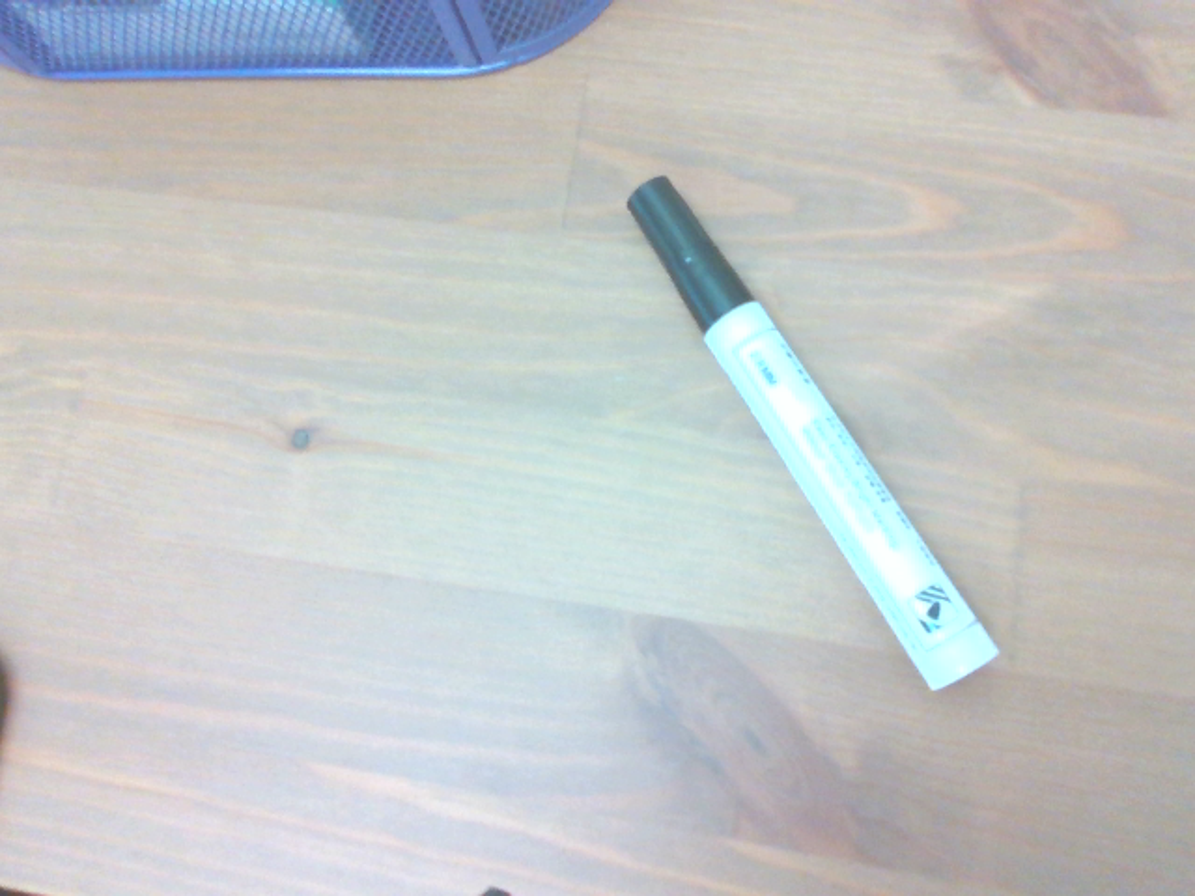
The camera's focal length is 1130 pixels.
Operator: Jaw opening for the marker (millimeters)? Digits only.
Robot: 15
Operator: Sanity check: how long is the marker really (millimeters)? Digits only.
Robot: 136
